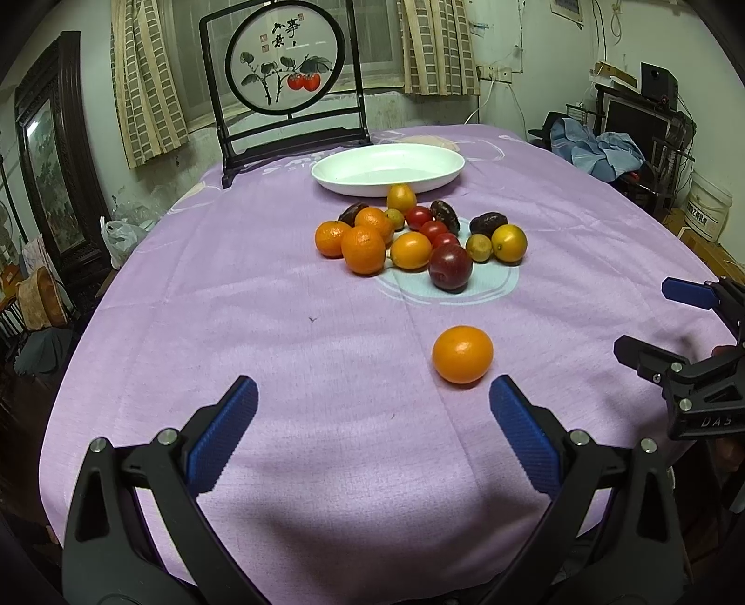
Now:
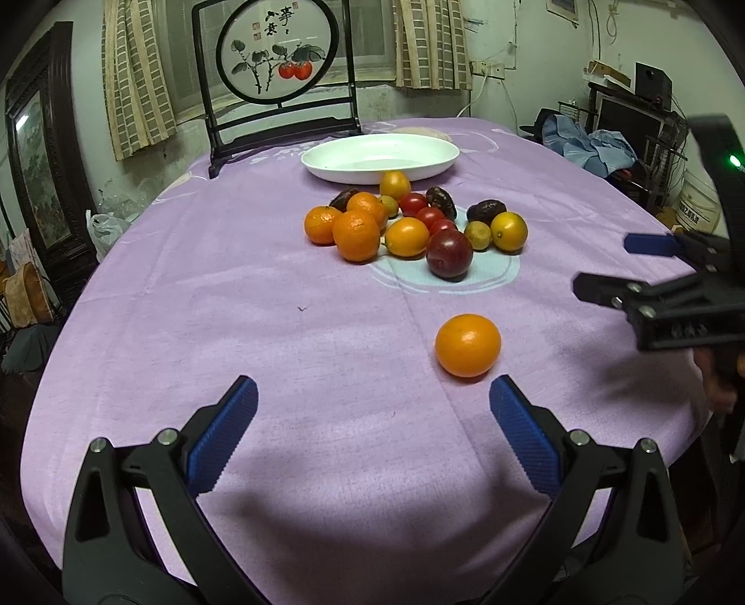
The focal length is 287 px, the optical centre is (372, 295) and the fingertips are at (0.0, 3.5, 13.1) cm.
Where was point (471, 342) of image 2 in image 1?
[464, 352]
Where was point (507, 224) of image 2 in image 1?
[507, 237]
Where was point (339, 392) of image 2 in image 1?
[343, 397]
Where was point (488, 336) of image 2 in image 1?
[481, 347]
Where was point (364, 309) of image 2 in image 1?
[369, 319]
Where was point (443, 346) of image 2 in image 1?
[438, 356]
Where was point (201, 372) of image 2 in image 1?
[220, 377]
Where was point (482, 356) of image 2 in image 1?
[474, 364]
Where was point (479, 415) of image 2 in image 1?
[471, 419]
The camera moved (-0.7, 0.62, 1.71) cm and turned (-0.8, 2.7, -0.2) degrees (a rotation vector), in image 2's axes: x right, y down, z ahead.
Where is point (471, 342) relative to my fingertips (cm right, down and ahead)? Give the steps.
Same point in image 1: (464, 352)
Lens distortion: small
Corrected for the turn = (464, 352) rotated by (0.8, -2.7, 0.2) degrees = (449, 347)
Shift in x = 449 − 471 = -22 px
Pixels from centre = 449 − 372 = 77 px
Depth = (focal length × move right − pixels from centre × move ahead) / shift = (287 × (-0.7) − 77 × 1.71) / (-22) = (-200.9 − 131.67) / (-22) = -332.57 / (-22) = 15.1 cm
Right of the camera ≈ 5.5 cm
Down from the camera ≈ 2.6 cm
Offset = (right, down, depth) − fingertips = (5.5, 2.6, 15.1) − (0.0, 3.5, 13.1) = (5.5, -0.9, 2.0) cm
If I closed now, would that point be between the fingertips? no
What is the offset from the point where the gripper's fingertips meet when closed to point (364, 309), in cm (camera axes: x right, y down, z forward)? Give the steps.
Same point in image 1: (369, 319)
Lens distortion: small
Corrected for the turn = (369, 319) rotated by (0.8, -2.7, 0.2) degrees = (355, 315)
Shift in x = 355 − 364 = -9 px, too small to triangulate
Depth ≈ 20.8 cm
Right of the camera = (x − centre x) × depth / focal length = (364 − 372) × 20.8 / 287 = -0.6 cm
Down from the camera = (y − centre y) × depth / focal length = (309 − 295) × 20.8 / 287 = 1.0 cm
Offset = (right, down, depth) − fingertips = (-0.6, 1.0, 20.8) − (0.0, 3.5, 13.1) = (-0.6, -2.5, 7.7) cm
If I closed now, would that point be between the fingertips? no
